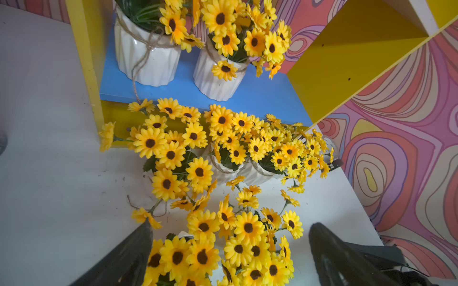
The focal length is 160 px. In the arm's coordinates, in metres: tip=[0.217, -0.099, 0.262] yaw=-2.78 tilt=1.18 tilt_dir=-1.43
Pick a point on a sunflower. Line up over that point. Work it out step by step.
Sunflower: at (248, 229)
Going straight down, the gripper lands at: (184, 248)
Offset right in the image ≈ 0.078 m
Offset up in the image ≈ 0.022 m
Image right, in the arm's axes = (cos(yaw), sin(yaw)) = (cos(-2.78), sin(-2.78)) = (-0.935, -0.354)
Image up, in the arm's axes = (-sin(yaw), cos(yaw)) = (0.354, -0.935)
Move = offset right * image right + offset up * image up = 0.078 * (-0.935, -0.354) + 0.022 * (0.354, -0.935) = (-0.065, -0.048) m
New position = tip + move = (0.217, -0.099) + (-0.065, -0.048) = (0.152, -0.147) m
Distance to move = sqrt((-0.065)^2 + (-0.048)^2) = 0.081 m
Lined up already (within 0.02 m)? 0.081 >= 0.02, so no
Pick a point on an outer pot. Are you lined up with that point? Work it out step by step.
Outer pot: at (156, 74)
Going straight down, the gripper lands at: (184, 248)
Offset right in the image ≈ -0.086 m
Offset up in the image ≈ 0.208 m
Image right, in the arm's axes = (cos(yaw), sin(yaw)) = (cos(-2.78), sin(-2.78)) = (-0.935, -0.354)
Image up, in the arm's axes = (-sin(yaw), cos(yaw)) = (0.354, -0.935)
Move = offset right * image right + offset up * image up = -0.086 * (-0.935, -0.354) + 0.208 * (0.354, -0.935) = (0.154, -0.164) m
New position = tip + move = (0.217, -0.099) + (0.154, -0.164) = (0.371, -0.263) m
Distance to move = sqrt(0.154^2 + (-0.164)^2) = 0.225 m
Lined up (within 0.02 m)? 0.225 >= 0.02, so no
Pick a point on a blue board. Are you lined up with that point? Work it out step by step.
Blue board: at (261, 96)
Going straight down, the gripper lands at: (184, 248)
Offset right in the image ≈ 0.141 m
Offset up in the image ≈ 0.311 m
Image right, in the arm's axes = (cos(yaw), sin(yaw)) = (cos(-2.78), sin(-2.78)) = (-0.935, -0.354)
Image up, in the arm's axes = (-sin(yaw), cos(yaw)) = (0.354, -0.935)
Move = offset right * image right + offset up * image up = 0.141 * (-0.935, -0.354) + 0.311 * (0.354, -0.935) = (-0.022, -0.341) m
New position = tip + move = (0.217, -0.099) + (-0.022, -0.341) = (0.195, -0.440) m
Distance to move = sqrt((-0.022)^2 + (-0.341)^2) = 0.342 m
Lined up (within 0.02 m)? 0.342 >= 0.02, so no
